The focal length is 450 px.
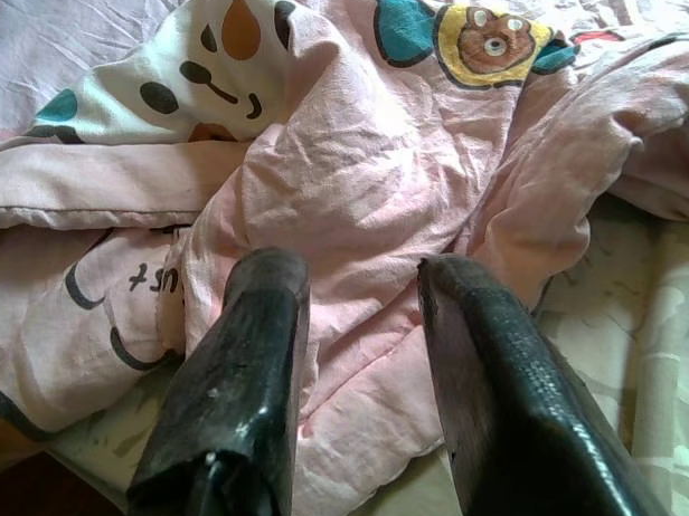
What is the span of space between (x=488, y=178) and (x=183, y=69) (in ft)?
0.612

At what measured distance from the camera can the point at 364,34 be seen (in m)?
0.268

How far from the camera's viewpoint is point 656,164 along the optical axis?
25.0cm

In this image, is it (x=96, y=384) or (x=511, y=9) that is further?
(x=511, y=9)

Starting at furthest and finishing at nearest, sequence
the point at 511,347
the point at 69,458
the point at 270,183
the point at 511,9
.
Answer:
1. the point at 511,9
2. the point at 69,458
3. the point at 270,183
4. the point at 511,347

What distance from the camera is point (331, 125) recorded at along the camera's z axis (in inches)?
8.23

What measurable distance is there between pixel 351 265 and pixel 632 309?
0.554 feet

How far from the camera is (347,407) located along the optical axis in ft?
0.689

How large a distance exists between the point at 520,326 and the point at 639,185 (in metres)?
0.256

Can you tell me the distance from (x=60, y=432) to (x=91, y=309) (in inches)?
2.73

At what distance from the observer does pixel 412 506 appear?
21.5 centimetres

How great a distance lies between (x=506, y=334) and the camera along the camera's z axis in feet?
0.205

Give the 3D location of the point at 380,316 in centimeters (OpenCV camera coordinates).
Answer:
(1.9, 3.1, 23.4)

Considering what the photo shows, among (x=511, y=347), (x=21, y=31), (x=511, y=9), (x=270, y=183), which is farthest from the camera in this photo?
(x=511, y=9)

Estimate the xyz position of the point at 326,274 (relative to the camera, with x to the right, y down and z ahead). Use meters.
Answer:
(-0.009, 0.008, 0.217)

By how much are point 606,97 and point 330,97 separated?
12.8 cm

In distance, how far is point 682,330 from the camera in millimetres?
245

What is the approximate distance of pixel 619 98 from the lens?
0.655 ft

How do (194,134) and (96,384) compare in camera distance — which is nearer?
(96,384)

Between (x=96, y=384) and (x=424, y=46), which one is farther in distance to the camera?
(x=424, y=46)

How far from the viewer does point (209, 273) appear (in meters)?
0.204

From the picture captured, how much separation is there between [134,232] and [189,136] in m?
0.063

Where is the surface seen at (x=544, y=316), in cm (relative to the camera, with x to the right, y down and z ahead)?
(11.3, 3.3, 25.3)
